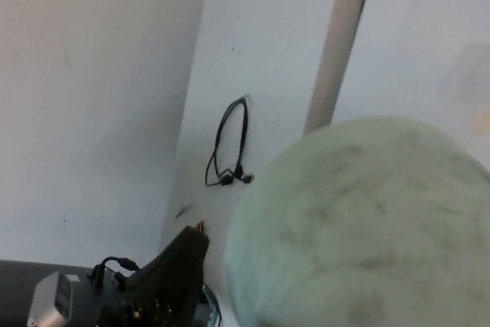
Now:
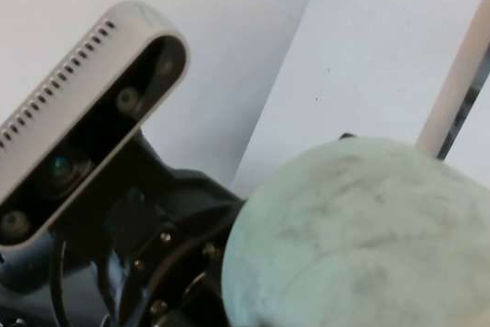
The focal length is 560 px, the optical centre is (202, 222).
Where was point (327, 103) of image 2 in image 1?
[239, 50]
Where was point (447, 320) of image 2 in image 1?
moved
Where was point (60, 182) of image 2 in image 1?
moved
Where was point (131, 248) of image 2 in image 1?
moved
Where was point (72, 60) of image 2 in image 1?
moved
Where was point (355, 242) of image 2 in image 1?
moved
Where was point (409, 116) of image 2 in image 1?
[309, 41]
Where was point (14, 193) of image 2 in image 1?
moved
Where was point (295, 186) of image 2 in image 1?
moved
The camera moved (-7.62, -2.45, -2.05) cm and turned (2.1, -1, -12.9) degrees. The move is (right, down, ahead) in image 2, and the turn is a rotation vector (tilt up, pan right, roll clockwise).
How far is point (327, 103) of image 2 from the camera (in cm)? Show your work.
Same point in image 1: (239, 50)
Lens distortion: small
Corrected for the turn = (239, 50) rotated by (-2.1, 1, 12.9) degrees = (283, 85)
Shift in x = 283 - 327 = -44 px
Pixels from centre = 283 - 202 = 81 px
Depth = (focal length * move right - pixels from centre * move ahead) / shift = (560 * (-7.62) - 81 * (-2.05)) / (-44) = (-4267.2 - (-166.05)) / (-44) = -4101.15 / (-44) = 93.2 cm
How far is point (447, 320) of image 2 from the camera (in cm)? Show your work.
Same point in image 1: it moved, so can't triangulate
Depth: about 8.3 cm
